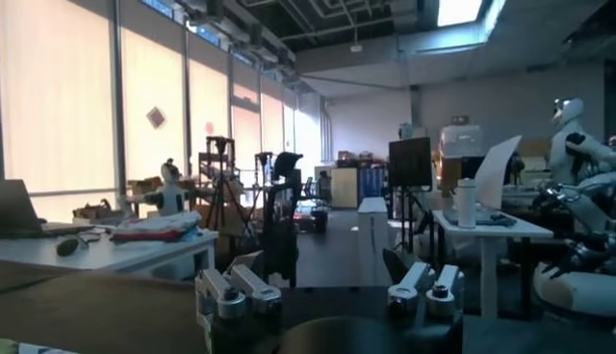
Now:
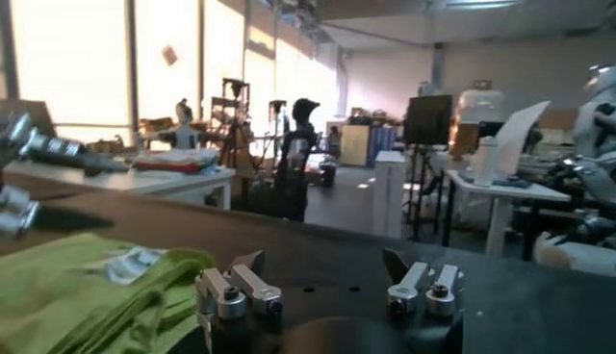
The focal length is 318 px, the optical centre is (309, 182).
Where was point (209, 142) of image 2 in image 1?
[198, 199]
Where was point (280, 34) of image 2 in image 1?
[263, 88]
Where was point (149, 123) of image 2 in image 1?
[137, 185]
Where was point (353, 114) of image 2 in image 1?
[340, 158]
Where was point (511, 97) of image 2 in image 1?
[489, 130]
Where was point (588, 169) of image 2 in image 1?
[570, 197]
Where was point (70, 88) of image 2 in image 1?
[57, 157]
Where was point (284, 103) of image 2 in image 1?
[270, 154]
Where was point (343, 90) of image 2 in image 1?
[328, 136]
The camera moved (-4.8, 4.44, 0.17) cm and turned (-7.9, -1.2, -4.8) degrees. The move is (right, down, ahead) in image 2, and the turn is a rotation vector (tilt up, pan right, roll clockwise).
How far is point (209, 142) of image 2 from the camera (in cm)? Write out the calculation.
In image 1: (198, 199)
Lens distortion: small
Without the rotation = (198, 199) rotated by (7.9, 1.2, 4.8) degrees = (206, 146)
Parallax in y = 146 - 142 = 4 px, too small to triangulate
Depth by eye ≈ 452.9 cm
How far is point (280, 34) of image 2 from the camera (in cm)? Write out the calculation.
In image 1: (263, 88)
Lens distortion: small
Without the rotation = (263, 88) rotated by (7.9, 1.2, 4.8) degrees = (278, 35)
Parallax in x = 278 - 280 = -2 px, too small to triangulate
Depth by eye ≈ 716.1 cm
